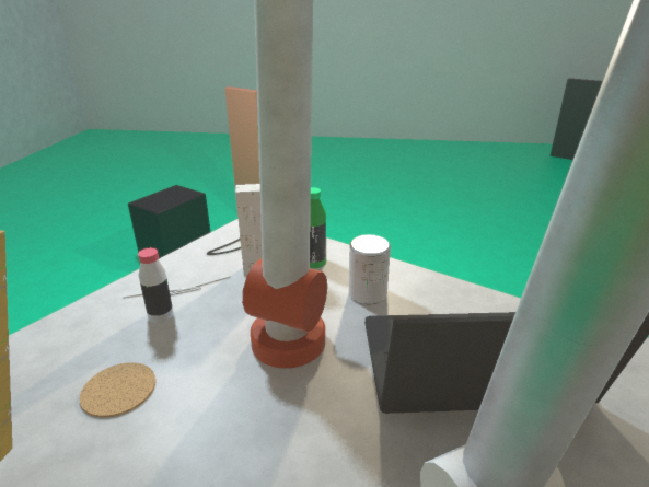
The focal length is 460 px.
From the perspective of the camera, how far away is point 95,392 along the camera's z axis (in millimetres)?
671

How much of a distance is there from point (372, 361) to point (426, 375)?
5.72 inches

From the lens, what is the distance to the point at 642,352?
0.74 meters

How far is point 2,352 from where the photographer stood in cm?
33.9

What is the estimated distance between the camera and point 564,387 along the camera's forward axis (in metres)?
0.28

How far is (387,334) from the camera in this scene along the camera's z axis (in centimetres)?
76.6

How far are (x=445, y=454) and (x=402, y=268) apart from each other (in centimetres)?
56.8

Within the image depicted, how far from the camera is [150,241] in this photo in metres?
2.03

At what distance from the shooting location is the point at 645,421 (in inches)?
24.44

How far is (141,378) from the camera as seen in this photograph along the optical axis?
695 millimetres

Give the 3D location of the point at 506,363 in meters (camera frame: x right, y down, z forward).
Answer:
(0.124, 0.082, 0.317)

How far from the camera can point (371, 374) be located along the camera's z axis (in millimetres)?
702

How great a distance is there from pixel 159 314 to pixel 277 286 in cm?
26.3

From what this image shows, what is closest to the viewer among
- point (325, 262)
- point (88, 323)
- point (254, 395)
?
point (254, 395)

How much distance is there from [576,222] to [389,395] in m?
0.42

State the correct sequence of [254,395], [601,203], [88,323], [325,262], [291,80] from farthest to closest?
1. [325,262]
2. [88,323]
3. [254,395]
4. [291,80]
5. [601,203]

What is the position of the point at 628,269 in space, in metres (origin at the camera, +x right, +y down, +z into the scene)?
(0.153, 0.013, 0.231)

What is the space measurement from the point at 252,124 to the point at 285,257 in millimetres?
1844

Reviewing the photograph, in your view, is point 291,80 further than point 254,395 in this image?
No

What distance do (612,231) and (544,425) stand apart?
5.91 inches

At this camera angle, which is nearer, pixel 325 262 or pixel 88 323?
pixel 88 323

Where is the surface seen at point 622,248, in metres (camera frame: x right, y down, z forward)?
(0.147, 0.003, 0.227)
